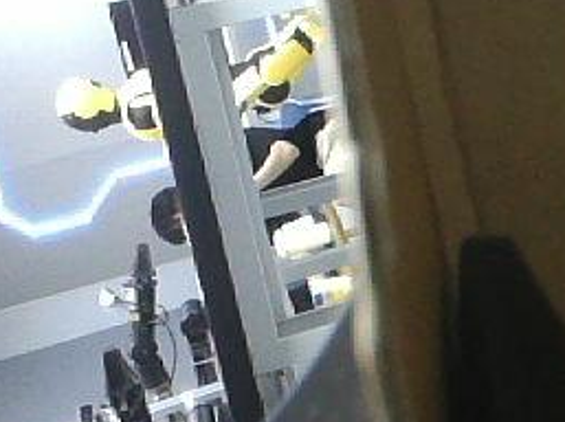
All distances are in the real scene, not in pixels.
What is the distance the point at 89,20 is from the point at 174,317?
274.3 centimetres

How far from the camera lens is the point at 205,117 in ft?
5.58

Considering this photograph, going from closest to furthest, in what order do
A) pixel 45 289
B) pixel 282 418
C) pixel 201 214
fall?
pixel 282 418 → pixel 201 214 → pixel 45 289

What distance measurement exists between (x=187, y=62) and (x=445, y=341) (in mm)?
1590

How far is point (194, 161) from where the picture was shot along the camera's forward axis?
5.604ft

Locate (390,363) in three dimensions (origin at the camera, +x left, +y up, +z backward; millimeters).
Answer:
(-9, -12, -93)

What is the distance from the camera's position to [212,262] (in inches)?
68.74

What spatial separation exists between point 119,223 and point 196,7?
346.9 centimetres

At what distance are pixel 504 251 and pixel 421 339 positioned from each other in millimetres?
17

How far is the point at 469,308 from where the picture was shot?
10.1 cm

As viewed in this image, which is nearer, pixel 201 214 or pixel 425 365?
pixel 425 365

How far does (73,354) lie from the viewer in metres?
4.93

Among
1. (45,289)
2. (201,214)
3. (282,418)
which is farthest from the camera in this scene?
(45,289)

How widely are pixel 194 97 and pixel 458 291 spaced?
5.252ft

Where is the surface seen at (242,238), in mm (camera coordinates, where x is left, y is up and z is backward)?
(60, -41, -1753)

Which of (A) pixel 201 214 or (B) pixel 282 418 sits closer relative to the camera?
(B) pixel 282 418

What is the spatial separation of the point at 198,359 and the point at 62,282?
299.5 centimetres

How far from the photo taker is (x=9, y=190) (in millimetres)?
4970

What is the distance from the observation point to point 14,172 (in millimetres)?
4956

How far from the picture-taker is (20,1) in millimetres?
4812

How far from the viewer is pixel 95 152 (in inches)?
196.32

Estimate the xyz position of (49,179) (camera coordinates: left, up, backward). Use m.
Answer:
(1.001, 0.153, -4.977)
